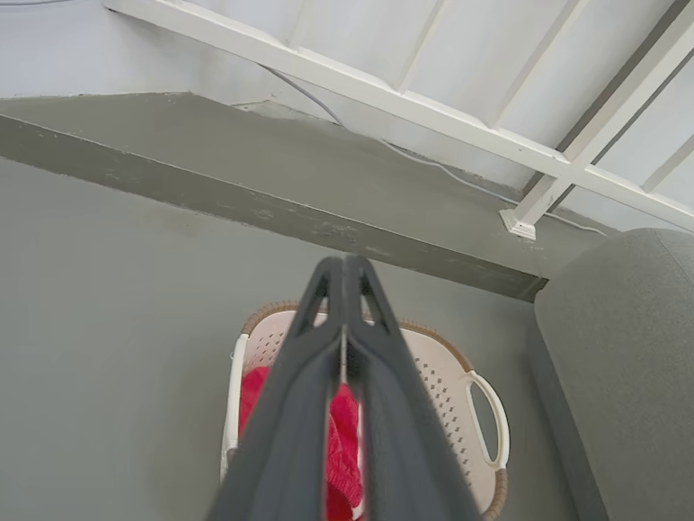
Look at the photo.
* **depth at the point at (259, 305):** 0.656 meters
* **the point at (449, 84) camera depth:** 1.011 meters
* **the point at (23, 370) depth estimate:** 0.465 meters
* **distance from camera to the point at (82, 208):** 0.640 meters
* **the point at (662, 58) distance from viewpoint:** 0.743 meters
* **the point at (671, 257) depth from viewpoint:** 0.585 meters
* **the point at (73, 441) distance from viewpoint:** 0.442 meters
